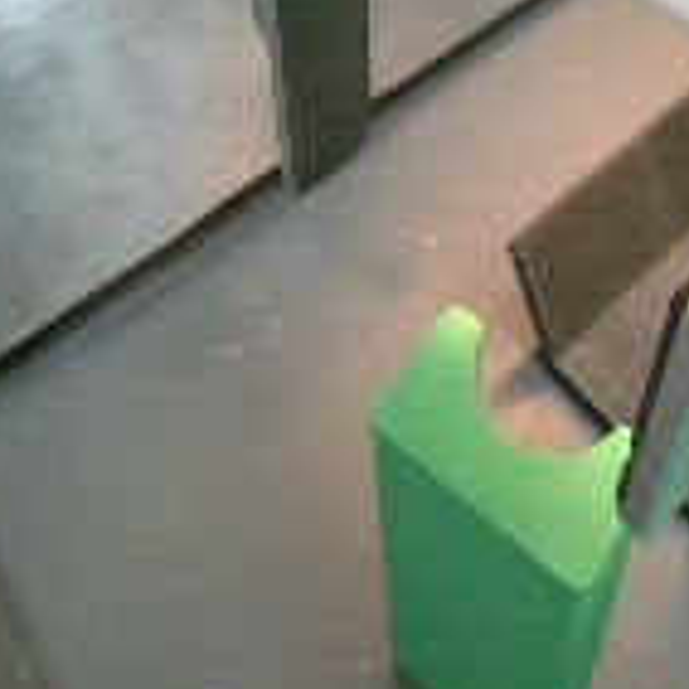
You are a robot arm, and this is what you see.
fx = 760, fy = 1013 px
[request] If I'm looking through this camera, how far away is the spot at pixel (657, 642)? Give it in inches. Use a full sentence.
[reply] Measured from the camera, the spot at pixel (657, 642) is 9.6 inches away.
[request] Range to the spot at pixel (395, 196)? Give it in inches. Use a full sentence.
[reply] The range from the camera to the spot at pixel (395, 196) is 14.6 inches.
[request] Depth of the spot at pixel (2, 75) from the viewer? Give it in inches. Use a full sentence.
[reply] Relative to the camera, the spot at pixel (2, 75) sits at a depth of 13.1 inches.
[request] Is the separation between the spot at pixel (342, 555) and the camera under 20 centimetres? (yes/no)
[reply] No
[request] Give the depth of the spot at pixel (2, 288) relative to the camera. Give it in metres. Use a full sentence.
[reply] From where the picture was taken, the spot at pixel (2, 288) is about 0.328 metres away.
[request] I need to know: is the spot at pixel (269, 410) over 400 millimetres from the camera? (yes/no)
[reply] No
